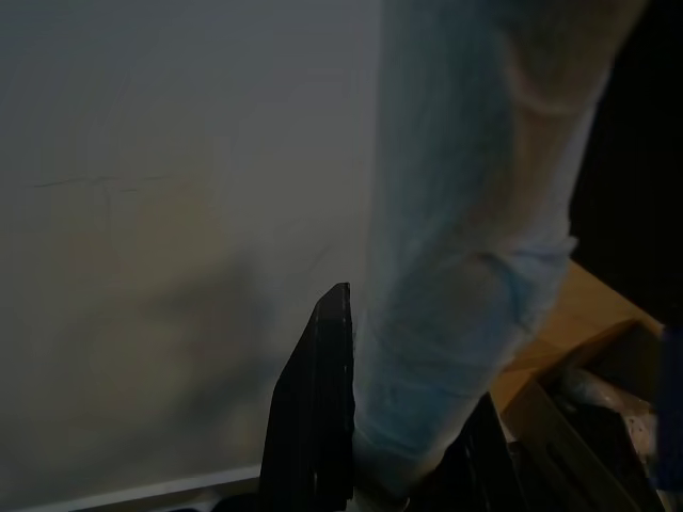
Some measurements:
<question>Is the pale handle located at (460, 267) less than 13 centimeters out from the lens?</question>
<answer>yes</answer>
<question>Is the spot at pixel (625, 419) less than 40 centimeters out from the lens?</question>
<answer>no</answer>
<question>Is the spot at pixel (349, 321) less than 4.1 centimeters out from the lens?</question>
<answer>no</answer>
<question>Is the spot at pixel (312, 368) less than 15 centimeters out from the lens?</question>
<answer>yes</answer>
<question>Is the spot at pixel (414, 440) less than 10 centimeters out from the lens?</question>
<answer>yes</answer>
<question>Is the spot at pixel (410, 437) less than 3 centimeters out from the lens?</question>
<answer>no</answer>
